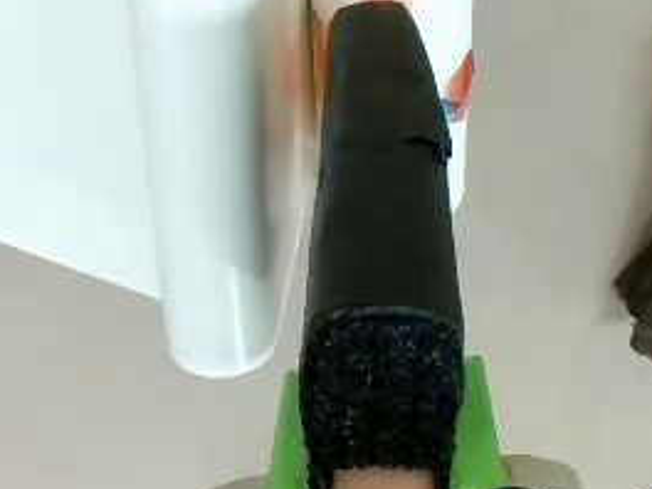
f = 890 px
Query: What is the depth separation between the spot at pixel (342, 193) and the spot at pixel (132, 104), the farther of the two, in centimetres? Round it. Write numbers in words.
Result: Six centimetres
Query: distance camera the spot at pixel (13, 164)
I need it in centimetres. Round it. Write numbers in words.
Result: Twenty-two centimetres
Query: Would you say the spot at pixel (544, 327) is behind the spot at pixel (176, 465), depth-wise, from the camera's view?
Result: Yes
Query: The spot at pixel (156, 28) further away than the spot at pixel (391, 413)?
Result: Yes
